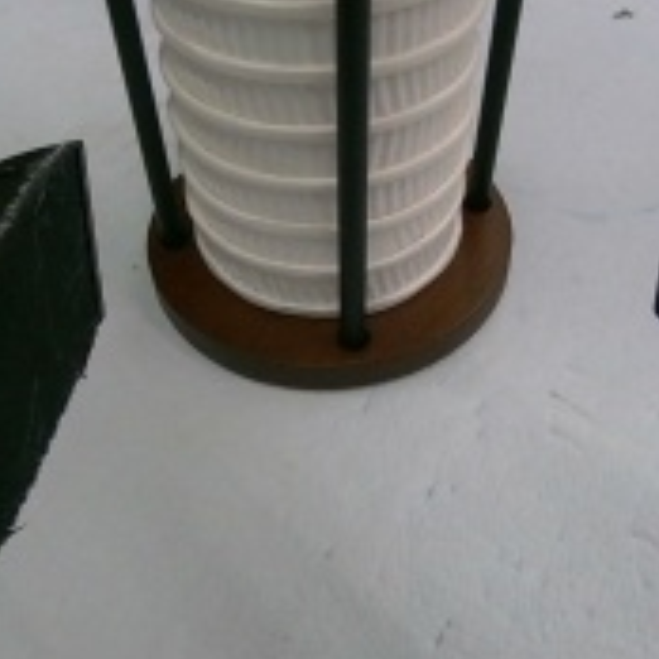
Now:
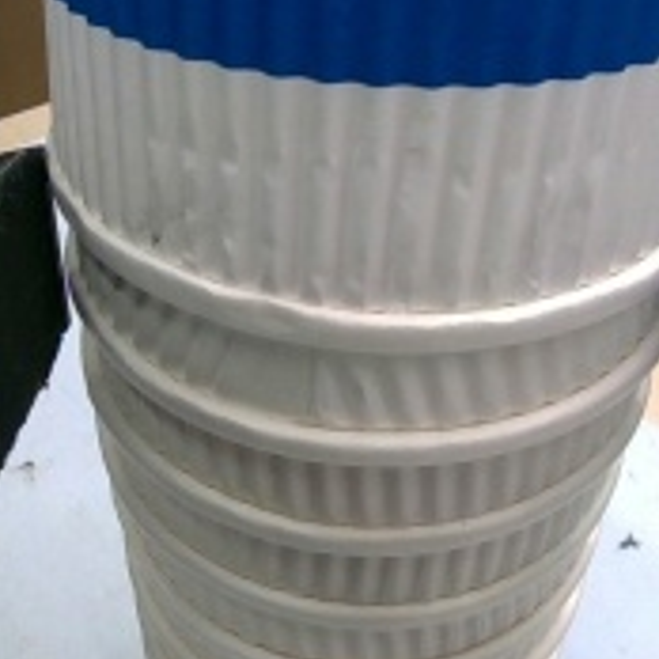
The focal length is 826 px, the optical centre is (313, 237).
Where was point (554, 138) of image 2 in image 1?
out of view
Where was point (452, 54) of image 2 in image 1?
out of view
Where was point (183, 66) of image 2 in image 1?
out of view
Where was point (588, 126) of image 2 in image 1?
out of view
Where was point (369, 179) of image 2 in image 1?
out of view
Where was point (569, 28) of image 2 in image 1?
out of view
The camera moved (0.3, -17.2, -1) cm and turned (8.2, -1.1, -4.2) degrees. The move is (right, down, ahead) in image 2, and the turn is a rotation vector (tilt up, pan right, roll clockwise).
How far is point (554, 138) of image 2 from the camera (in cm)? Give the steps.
In image 1: out of view, so can't triangulate
Depth ≈ 6.2 cm
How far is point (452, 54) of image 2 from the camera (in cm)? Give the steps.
In image 1: out of view, so can't triangulate
Depth ≈ 5.8 cm
